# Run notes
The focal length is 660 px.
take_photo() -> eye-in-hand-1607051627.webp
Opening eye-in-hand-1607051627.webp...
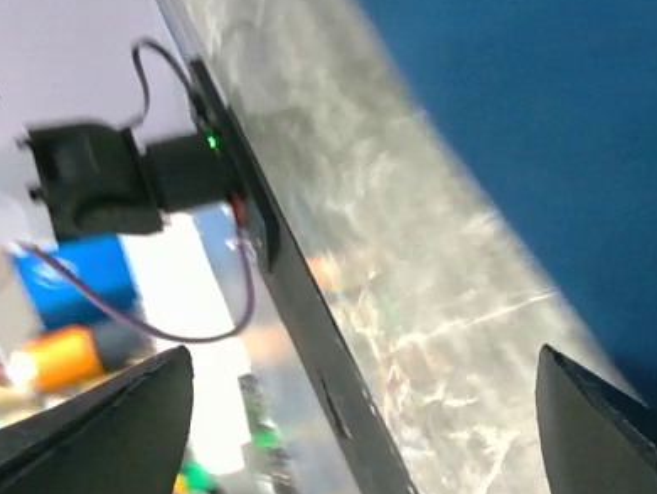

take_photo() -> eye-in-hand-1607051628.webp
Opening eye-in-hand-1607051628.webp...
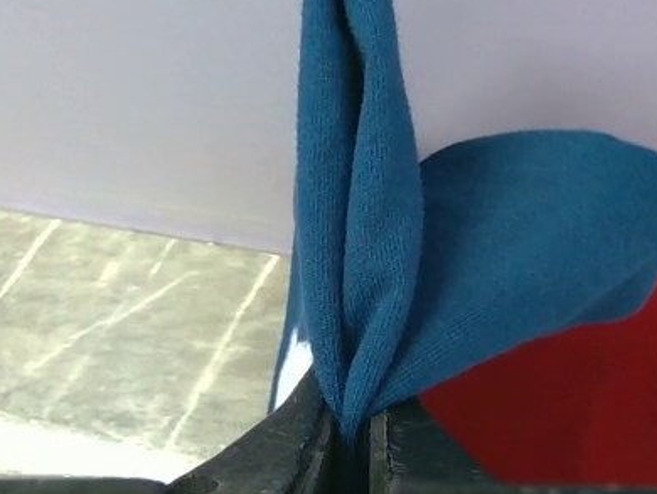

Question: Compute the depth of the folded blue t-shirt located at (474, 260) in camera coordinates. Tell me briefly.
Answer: About 4.8 inches.

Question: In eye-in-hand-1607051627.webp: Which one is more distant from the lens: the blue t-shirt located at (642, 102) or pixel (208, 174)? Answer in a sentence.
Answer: Pixel (208, 174), it's more distant.

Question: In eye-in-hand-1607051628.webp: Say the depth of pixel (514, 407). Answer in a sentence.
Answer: Its depth is about 12.5 inches.

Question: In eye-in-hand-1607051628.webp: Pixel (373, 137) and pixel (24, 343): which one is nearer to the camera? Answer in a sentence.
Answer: That would be pixel (373, 137).

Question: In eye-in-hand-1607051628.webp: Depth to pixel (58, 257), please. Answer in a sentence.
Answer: The camera is 17.4 inches from pixel (58, 257).

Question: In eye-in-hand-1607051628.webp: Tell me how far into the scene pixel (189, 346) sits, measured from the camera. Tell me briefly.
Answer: Approximately 16.1 inches.

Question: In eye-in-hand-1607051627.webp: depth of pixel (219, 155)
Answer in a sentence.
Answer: I'd say 21.4 inches.

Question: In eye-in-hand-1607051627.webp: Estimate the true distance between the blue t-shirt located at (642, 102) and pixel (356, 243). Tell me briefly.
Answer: Straight line: 8.5 inches.

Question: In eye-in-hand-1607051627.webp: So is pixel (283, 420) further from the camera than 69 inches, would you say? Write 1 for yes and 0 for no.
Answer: 0

